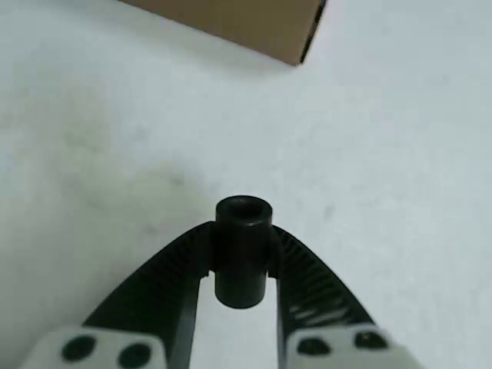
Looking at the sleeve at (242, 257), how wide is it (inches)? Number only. 1.0
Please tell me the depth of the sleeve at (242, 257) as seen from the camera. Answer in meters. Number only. 0.120
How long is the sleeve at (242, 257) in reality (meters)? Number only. 0.043
